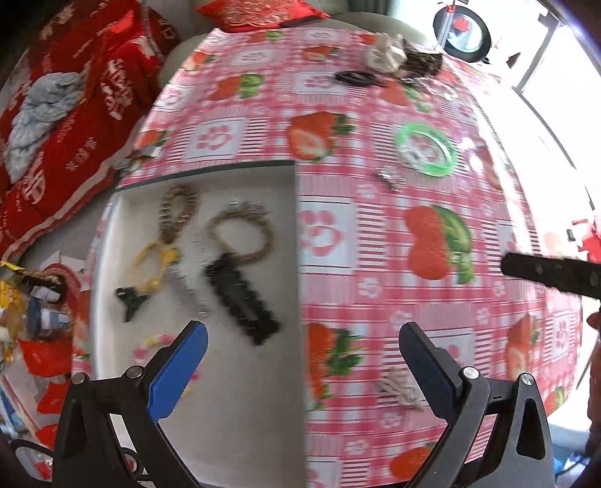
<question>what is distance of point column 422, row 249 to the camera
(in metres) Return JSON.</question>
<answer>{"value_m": 0.199}</answer>
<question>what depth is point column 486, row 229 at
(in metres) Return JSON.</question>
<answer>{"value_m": 0.203}</answer>
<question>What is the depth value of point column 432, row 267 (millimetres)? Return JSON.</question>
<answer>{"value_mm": 194}</answer>
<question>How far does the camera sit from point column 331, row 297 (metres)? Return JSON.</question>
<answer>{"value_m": 0.190}</answer>
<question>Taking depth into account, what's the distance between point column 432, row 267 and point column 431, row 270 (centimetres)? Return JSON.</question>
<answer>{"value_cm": 0.4}</answer>
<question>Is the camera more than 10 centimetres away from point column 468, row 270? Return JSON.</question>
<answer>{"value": true}</answer>
